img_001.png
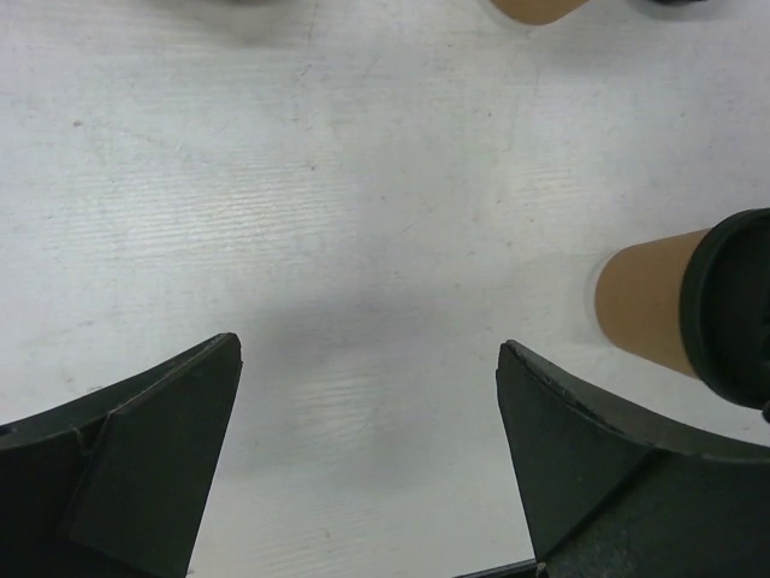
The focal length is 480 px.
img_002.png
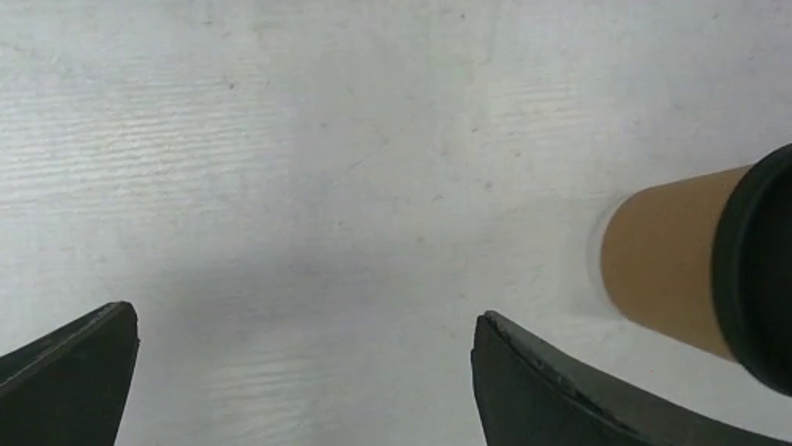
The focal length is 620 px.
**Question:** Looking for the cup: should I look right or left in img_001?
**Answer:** right

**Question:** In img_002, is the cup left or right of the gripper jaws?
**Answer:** right

